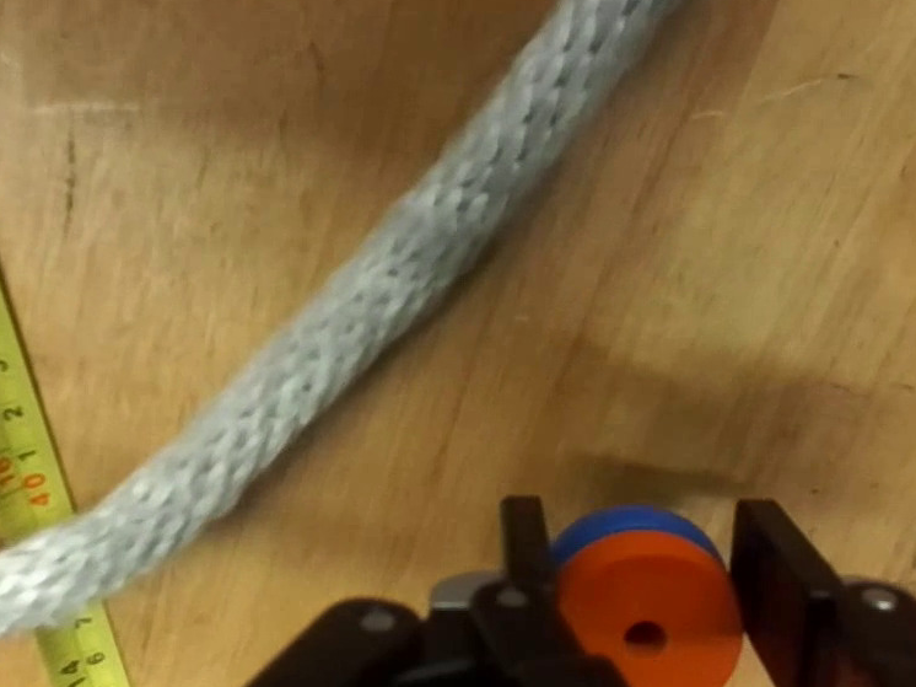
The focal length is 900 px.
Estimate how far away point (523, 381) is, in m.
0.196
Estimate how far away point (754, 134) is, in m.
0.183
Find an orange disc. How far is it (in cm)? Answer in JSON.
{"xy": [648, 604], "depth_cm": 16.1}
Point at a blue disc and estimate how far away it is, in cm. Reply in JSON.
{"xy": [637, 518], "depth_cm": 17.0}
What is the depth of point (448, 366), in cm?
19.4
